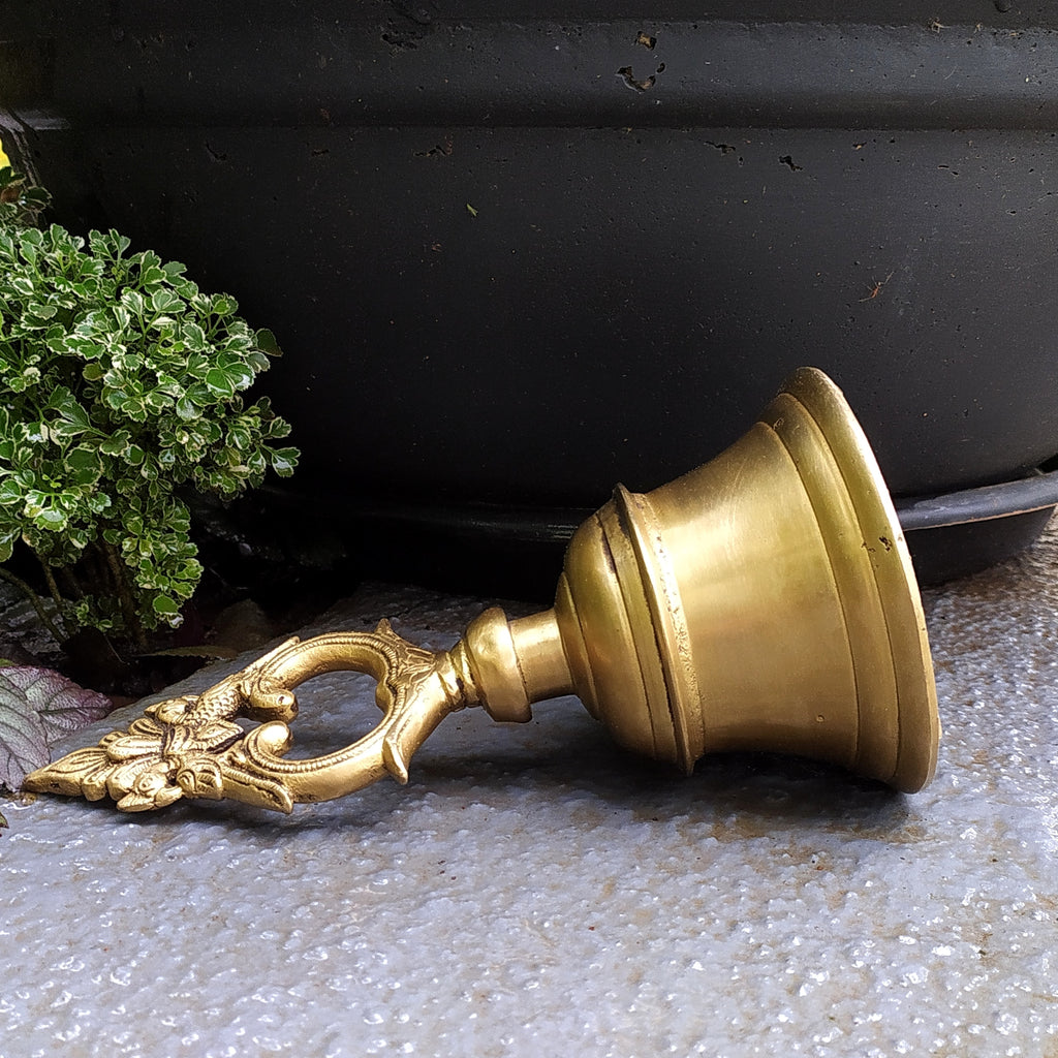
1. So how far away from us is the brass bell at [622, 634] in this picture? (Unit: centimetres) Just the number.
35.9
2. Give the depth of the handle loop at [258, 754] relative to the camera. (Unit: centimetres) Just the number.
37.0
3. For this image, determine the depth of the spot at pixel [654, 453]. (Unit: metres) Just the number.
0.449
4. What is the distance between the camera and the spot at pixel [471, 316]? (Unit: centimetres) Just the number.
43.1
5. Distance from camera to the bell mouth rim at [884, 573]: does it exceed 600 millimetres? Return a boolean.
False
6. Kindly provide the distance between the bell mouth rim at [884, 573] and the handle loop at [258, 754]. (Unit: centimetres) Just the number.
14.2
